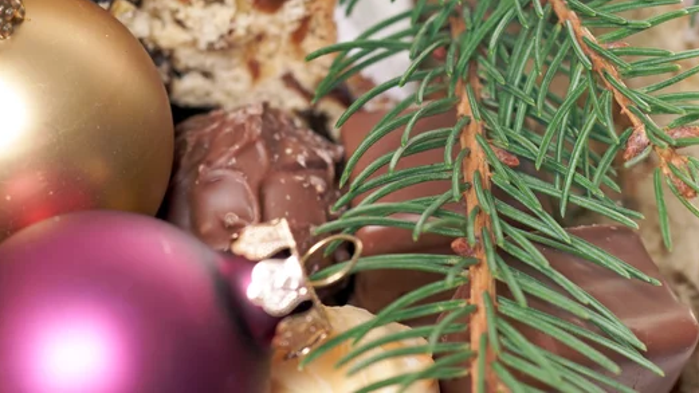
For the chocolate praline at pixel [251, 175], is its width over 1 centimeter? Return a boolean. true
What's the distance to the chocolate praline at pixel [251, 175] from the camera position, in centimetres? roughly 20.2 centimeters
